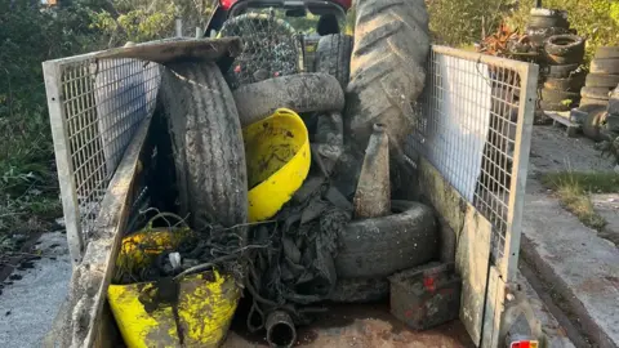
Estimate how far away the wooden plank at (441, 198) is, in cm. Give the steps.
Opposite edges: (421, 157), (457, 239)
True span ≈ 39.2 cm
Apparent span = √((457 - 421)² + (239 - 157)²) = 90 px
Focal length ≈ 570 px
Depth = focal length × true span / apparent span = 570 × 39.2 / 90 = 248.3 cm
